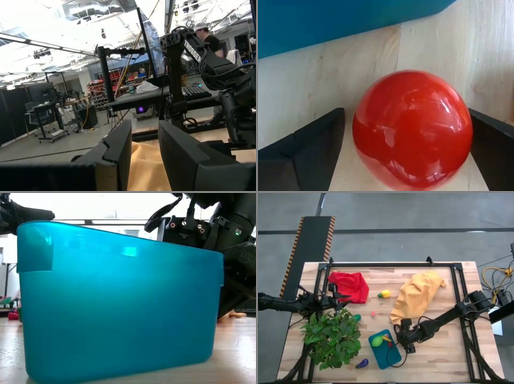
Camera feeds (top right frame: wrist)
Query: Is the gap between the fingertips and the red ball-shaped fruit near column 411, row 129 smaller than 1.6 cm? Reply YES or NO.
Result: NO
